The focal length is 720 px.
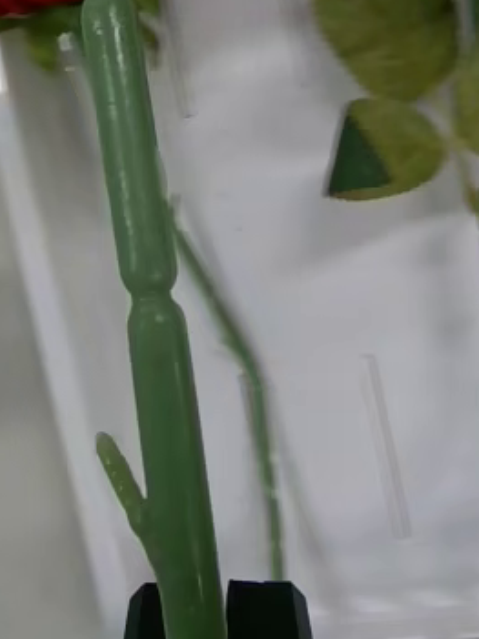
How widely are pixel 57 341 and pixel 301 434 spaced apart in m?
0.101

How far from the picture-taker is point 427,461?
27.9 cm

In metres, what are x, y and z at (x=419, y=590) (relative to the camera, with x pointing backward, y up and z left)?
(-0.290, -0.104, -0.069)

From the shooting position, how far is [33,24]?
234mm

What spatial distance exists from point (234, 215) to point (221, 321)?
0.137 feet

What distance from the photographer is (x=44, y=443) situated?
324 millimetres

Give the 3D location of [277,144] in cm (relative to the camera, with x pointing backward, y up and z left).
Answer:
(-26.8, 6.7, -1.4)

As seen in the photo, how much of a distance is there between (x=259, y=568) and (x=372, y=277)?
128 millimetres

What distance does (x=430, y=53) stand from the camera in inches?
9.09

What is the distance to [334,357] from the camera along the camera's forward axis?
27.8 cm

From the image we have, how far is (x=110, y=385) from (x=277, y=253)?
0.281 ft

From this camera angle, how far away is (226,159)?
273 millimetres

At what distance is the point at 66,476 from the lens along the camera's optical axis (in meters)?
0.325

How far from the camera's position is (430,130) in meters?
0.218

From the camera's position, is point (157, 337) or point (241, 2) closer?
point (157, 337)

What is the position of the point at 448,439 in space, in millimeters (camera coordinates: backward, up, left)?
(-276, -44, -78)

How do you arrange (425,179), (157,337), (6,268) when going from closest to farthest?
(157,337) → (425,179) → (6,268)

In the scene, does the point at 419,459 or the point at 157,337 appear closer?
the point at 157,337

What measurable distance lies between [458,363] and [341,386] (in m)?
0.044

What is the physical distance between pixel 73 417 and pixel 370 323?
11.8 centimetres

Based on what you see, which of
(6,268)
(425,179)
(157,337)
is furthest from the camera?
(6,268)

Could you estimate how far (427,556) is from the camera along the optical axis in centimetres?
28.7
